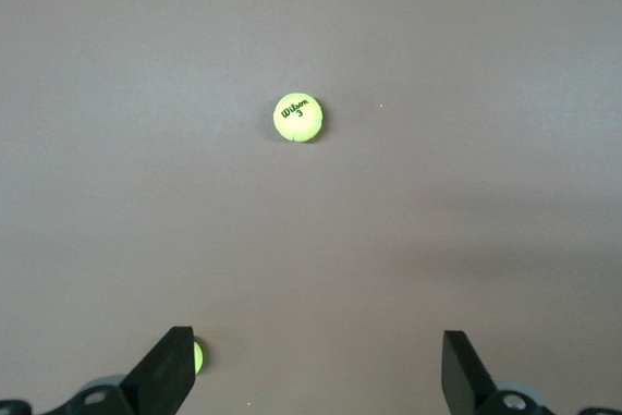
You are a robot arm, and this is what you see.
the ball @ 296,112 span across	6.7 centimeters.
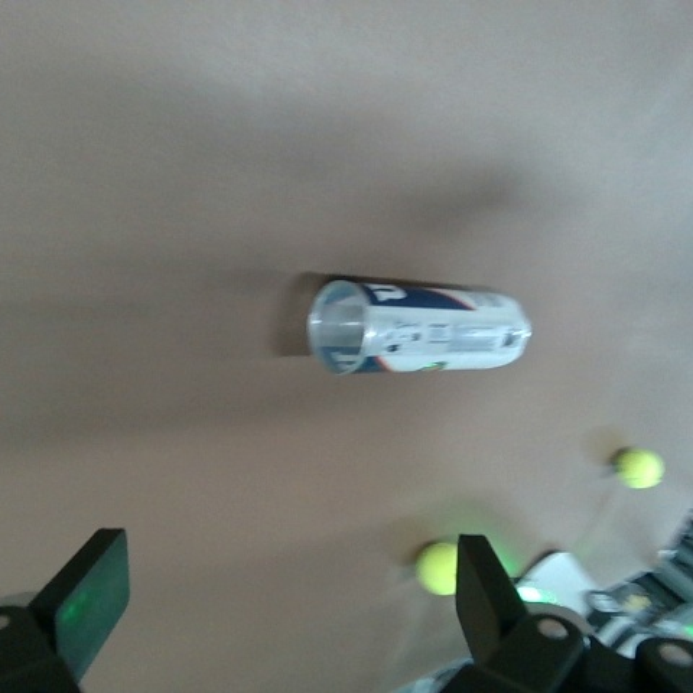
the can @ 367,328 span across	7.0 centimeters.
